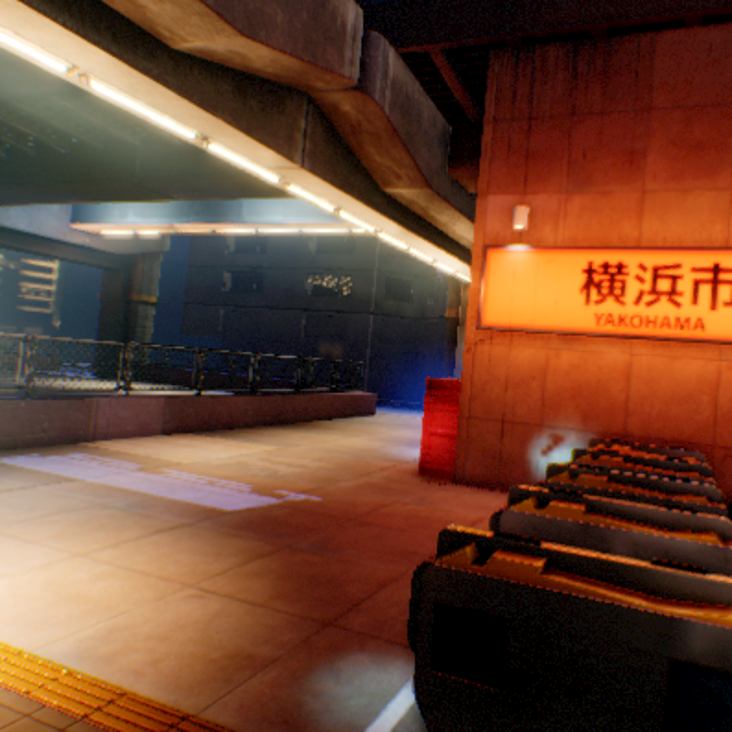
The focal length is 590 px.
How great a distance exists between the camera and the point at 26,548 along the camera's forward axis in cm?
678

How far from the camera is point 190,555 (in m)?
6.76

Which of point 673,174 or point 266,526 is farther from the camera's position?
point 673,174

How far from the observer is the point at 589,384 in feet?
34.6

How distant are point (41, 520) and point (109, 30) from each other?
21.6 ft

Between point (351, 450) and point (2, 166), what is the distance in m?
19.6

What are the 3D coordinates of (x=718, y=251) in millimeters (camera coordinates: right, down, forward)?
(6075, -1978, 9376)

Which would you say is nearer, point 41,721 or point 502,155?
point 41,721

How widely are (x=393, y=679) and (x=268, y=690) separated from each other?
34.0 inches

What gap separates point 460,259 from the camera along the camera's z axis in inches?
835

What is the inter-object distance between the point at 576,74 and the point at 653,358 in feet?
18.7

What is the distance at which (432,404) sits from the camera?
483 inches

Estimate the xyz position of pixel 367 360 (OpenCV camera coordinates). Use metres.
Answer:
(0.33, -0.44, 40.97)

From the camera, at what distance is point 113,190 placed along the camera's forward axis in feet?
75.3

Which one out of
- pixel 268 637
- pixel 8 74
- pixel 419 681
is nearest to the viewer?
pixel 419 681

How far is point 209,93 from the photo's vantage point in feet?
33.7

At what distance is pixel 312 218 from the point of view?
24509mm

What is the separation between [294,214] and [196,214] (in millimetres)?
5222

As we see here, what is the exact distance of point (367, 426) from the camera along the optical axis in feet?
67.5

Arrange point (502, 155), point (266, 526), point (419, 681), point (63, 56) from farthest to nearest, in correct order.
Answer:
point (502, 155) → point (63, 56) → point (266, 526) → point (419, 681)

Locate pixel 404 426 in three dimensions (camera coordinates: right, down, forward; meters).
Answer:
(1.50, 2.17, 21.44)

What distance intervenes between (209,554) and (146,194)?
19.2m
